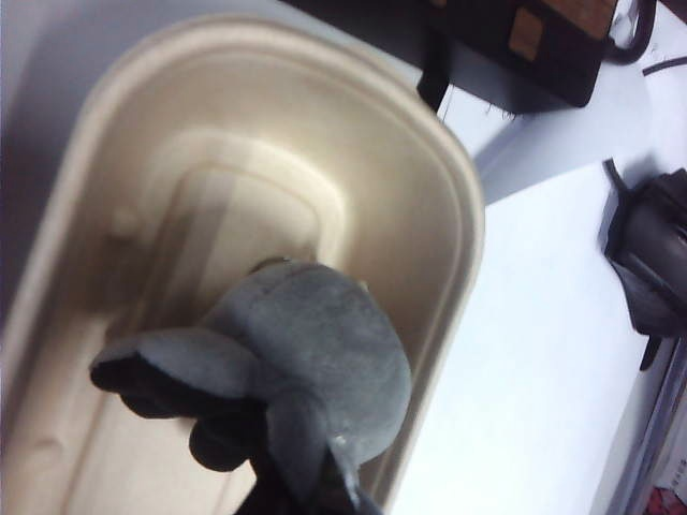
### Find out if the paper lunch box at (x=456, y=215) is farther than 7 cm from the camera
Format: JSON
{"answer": true}

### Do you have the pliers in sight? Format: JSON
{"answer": false}

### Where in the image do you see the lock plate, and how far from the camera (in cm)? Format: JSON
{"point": null, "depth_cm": null}

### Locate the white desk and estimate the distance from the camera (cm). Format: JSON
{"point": [537, 355], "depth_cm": 25}

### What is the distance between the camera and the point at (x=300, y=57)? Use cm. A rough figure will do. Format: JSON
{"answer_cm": 11}

